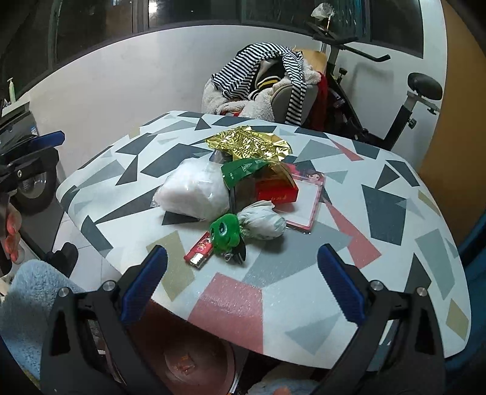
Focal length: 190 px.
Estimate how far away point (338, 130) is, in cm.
100.7
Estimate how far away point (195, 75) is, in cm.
99.2
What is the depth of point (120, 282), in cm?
6.8
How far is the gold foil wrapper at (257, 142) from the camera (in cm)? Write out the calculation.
Real size ≈ 14.5 cm
Edge pixels: (206, 142), (288, 143)
Size in pixels = √((288 − 206)² + (143 − 142)²) = 82 px
Depth = focal length × real size / size in pixels = 190 × 14.5 / 82 = 33.6 cm
